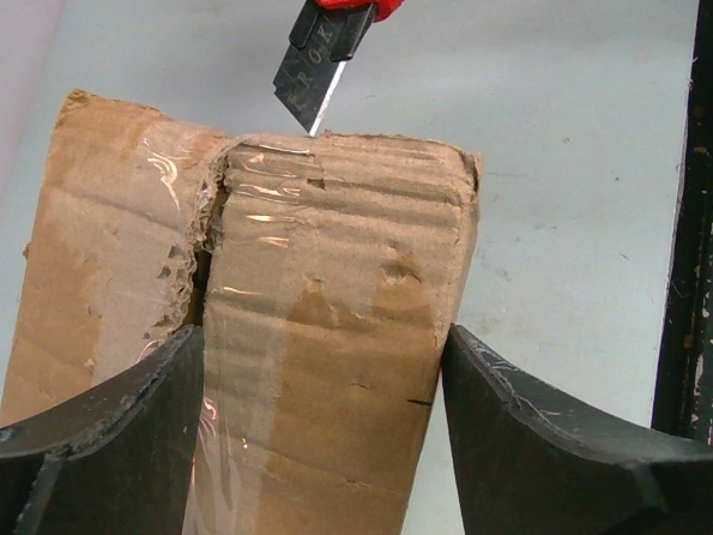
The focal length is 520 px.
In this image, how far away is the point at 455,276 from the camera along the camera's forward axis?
123mm

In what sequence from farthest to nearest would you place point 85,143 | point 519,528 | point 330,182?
point 85,143, point 330,182, point 519,528

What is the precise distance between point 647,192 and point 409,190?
29.0 centimetres

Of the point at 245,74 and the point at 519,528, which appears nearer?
the point at 519,528

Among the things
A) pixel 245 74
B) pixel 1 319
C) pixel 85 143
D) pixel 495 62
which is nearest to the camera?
pixel 85 143

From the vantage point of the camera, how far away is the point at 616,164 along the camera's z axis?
14.16 inches

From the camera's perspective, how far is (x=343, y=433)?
12.8 cm

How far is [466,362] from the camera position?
0.118 metres

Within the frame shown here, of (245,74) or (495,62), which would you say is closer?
(495,62)

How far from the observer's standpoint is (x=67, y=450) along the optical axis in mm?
64

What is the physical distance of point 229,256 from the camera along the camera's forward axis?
5.27 inches

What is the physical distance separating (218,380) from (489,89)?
35.0 cm

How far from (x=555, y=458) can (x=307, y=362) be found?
7.0 centimetres

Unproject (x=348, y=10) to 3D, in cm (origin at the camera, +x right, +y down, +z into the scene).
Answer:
(-0.2, -7.0, 14.0)

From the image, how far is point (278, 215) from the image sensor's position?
13.1 centimetres

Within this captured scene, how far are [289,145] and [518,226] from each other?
0.275 meters

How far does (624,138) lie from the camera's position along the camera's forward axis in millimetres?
361

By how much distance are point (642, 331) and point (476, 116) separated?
7.70 inches

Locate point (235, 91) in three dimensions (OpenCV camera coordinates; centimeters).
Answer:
(-12.2, -17.6, 51.2)

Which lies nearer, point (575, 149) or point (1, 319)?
point (575, 149)

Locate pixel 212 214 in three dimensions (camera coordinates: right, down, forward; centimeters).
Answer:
(-3.8, -1.4, 13.5)

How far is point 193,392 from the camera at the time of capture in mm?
120

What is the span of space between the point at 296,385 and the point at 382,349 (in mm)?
24
